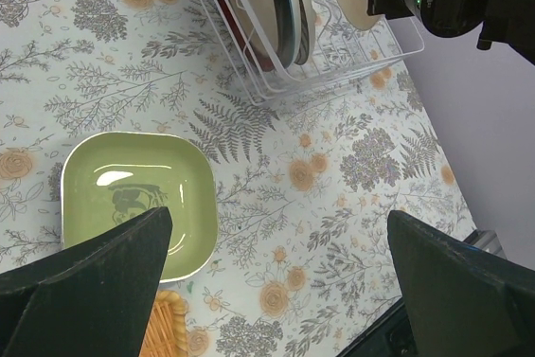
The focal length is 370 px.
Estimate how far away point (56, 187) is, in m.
0.35
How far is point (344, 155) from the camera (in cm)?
58.7
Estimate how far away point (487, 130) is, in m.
0.72
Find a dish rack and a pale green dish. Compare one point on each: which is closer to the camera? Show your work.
Dish rack: pixel (348, 53), depth ≈ 66.3 cm
Pale green dish: pixel (119, 174), depth ≈ 37.5 cm
Compare the depths: 37.5 < 66.3
Answer: pale green dish
